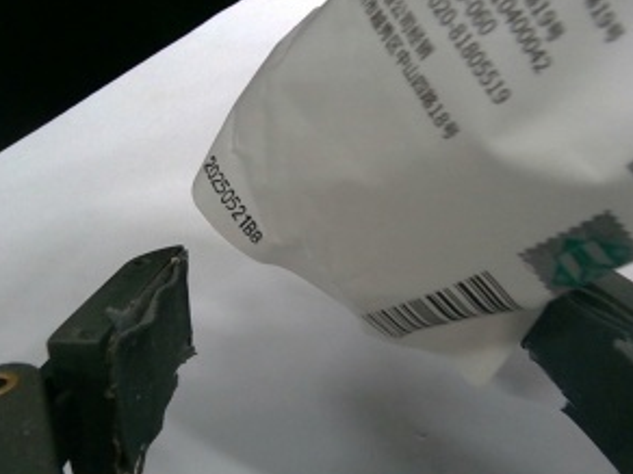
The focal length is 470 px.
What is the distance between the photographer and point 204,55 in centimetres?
40.8

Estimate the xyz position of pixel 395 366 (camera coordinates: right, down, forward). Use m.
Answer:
(0.025, 0.041, 0.147)

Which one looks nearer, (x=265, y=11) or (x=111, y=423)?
(x=111, y=423)

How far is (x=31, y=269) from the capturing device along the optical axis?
0.750 feet

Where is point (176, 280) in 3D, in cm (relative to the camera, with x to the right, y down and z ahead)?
(-2.7, 0.8, 8.9)

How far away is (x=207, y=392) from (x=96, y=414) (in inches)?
3.62

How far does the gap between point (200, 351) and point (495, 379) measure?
0.100 meters

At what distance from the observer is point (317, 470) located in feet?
0.422

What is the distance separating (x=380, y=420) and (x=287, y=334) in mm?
46

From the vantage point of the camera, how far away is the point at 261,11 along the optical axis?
46.7 centimetres

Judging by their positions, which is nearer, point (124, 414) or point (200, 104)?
point (124, 414)

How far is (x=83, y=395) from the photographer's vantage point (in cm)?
6.7

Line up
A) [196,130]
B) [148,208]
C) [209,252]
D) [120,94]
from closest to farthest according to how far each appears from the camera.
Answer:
[209,252], [148,208], [196,130], [120,94]

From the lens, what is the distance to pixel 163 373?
0.271ft

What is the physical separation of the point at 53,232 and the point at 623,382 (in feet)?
0.854

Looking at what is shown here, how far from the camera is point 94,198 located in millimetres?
267

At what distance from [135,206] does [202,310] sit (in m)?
0.096

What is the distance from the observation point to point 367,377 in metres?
0.146

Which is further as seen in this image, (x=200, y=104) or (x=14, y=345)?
(x=200, y=104)

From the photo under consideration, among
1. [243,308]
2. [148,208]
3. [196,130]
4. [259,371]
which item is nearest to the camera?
[259,371]

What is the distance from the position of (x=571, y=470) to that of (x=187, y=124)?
11.00 inches

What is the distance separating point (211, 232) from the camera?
0.722 feet

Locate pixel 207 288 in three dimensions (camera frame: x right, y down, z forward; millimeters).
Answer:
(-45, 21, 192)
